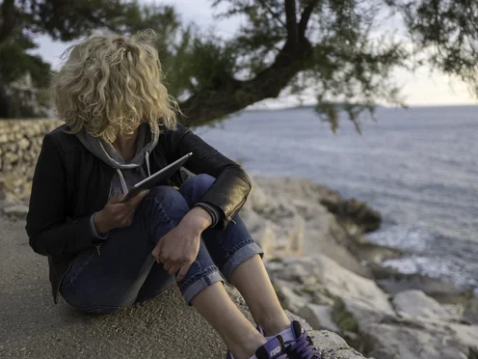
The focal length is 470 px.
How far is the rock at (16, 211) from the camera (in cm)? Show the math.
Opposite edges: (2, 210), (27, 212)
Real size ≈ 24.5 cm
Size in pixels = √((27 − 2)² + (212 − 210)²) = 25 px
Depth = focal length × real size / size in pixels = 470 × 24.5 / 25 = 460.6 cm
